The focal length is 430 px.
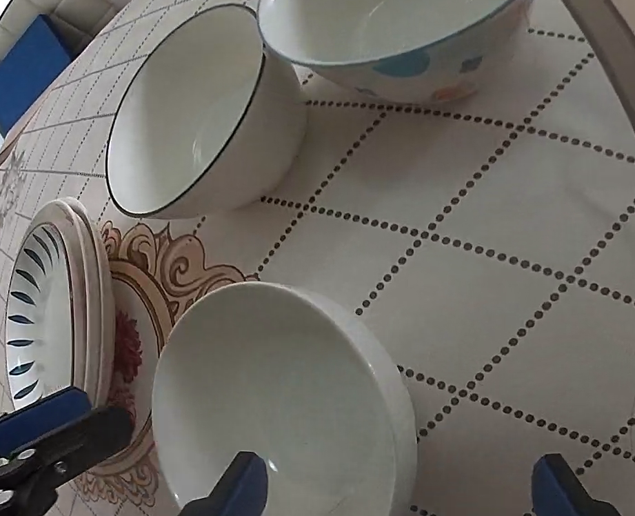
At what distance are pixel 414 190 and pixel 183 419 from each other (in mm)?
142

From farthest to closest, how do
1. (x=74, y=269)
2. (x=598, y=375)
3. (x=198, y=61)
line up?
(x=74, y=269) > (x=198, y=61) > (x=598, y=375)

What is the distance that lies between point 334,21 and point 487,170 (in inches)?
4.53

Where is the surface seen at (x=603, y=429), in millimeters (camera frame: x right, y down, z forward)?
(108, 62, 125)

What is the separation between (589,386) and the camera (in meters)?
0.131

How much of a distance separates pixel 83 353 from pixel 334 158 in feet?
0.620

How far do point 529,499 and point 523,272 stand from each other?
0.093 meters

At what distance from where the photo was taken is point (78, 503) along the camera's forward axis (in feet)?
1.040

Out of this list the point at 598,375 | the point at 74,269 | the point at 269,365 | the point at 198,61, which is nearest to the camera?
the point at 598,375

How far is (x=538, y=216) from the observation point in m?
0.153

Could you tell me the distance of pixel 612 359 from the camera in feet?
0.421

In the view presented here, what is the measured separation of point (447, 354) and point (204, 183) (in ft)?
0.401

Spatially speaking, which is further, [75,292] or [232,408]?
[75,292]

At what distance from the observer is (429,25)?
0.640ft

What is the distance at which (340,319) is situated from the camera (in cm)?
13.4

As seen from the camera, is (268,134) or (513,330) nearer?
(513,330)

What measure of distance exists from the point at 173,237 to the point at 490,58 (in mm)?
208

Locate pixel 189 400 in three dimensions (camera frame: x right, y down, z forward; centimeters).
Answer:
(-5.8, 5.9, 17.4)

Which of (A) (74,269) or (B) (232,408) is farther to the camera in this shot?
(A) (74,269)

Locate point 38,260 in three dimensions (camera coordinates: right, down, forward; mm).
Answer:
(-255, -13, 328)

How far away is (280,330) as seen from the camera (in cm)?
17.2

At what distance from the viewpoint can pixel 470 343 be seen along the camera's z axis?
15.9cm

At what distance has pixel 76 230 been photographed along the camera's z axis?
0.262 metres
